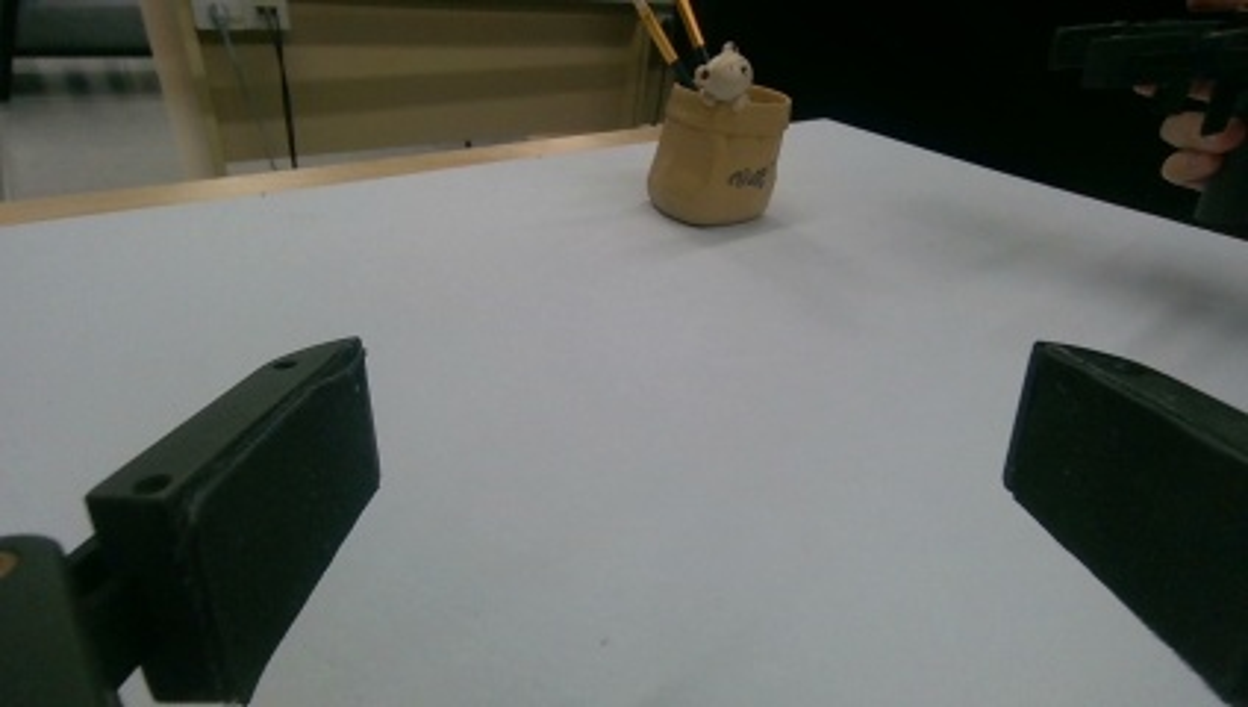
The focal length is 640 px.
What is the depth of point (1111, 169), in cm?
73.6
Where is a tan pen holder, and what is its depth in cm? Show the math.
Position in the image: (716, 154)
Endpoints: (701, 226), (728, 105)
Apparent size = √((728 − 701)² + (226 − 105)²) = 124 px
True size ≈ 7.3 cm
Distance = focal length × true size ÷ apparent size = 640 × 7.3 ÷ 124 = 37.7 cm
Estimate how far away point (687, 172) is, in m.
0.40
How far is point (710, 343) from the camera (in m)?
0.29
